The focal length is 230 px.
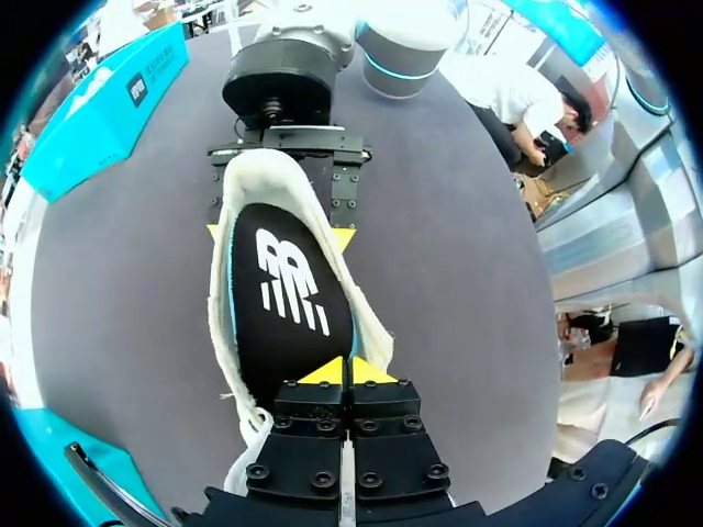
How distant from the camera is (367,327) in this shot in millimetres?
126

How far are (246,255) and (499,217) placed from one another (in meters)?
0.331

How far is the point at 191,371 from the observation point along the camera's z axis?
0.165 metres

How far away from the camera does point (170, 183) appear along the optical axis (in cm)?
20.6

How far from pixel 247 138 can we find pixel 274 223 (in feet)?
0.330

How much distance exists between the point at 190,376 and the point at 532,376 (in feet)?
1.383

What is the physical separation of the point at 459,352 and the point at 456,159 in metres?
0.271

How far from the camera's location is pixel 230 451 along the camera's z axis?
0.488ft

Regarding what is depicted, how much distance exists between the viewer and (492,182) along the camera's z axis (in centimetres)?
30.3

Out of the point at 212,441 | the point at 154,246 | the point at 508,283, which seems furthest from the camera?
the point at 508,283

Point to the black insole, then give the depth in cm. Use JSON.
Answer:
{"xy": [291, 298], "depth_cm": 10.7}

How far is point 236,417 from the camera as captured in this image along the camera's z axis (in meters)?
0.162

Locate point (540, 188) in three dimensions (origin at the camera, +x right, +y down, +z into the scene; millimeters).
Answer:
(1852, -778, 1574)

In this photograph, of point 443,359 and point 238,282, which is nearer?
point 238,282

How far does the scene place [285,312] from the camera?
10.3cm

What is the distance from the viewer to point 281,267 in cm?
10.9

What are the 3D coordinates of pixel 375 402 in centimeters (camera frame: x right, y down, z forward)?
(0.9, 4.7, 7.2)
